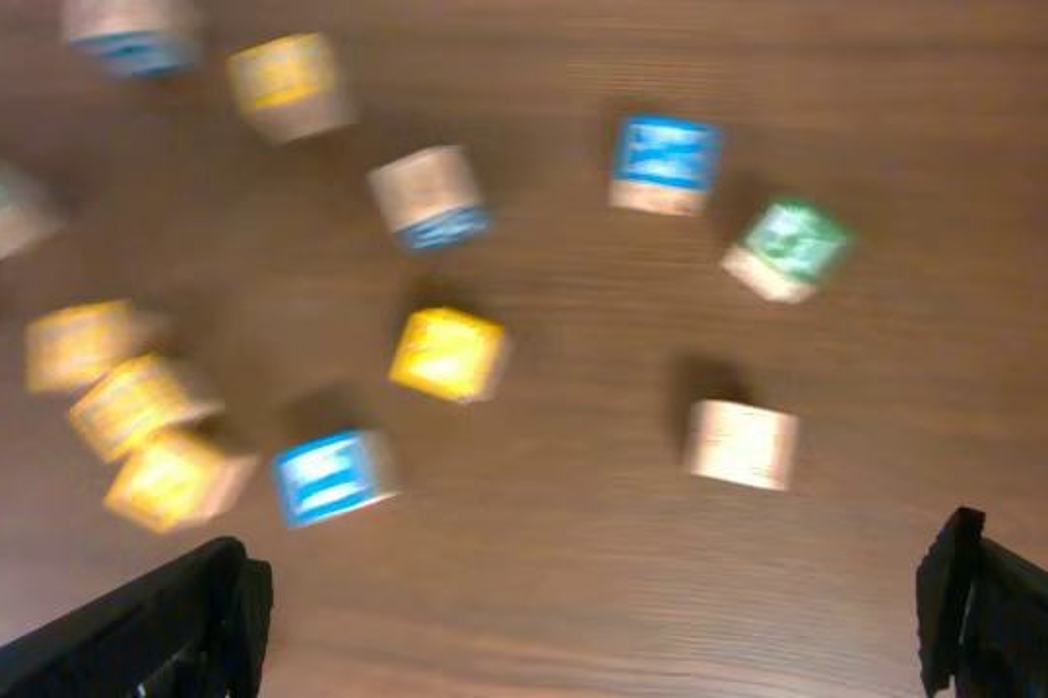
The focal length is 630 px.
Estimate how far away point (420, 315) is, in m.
0.30
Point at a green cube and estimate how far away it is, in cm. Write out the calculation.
Pixel: (788, 251)
Endpoints: (757, 290), (817, 212)
Apparent size = √((817 - 757)² + (290 - 212)²) = 98 px
True size ≈ 4.4 cm
Distance = focal length × true size / apparent size = 630 × 4.4 / 98 = 28.3 cm
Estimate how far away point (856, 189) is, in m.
0.30
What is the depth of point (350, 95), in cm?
32.0
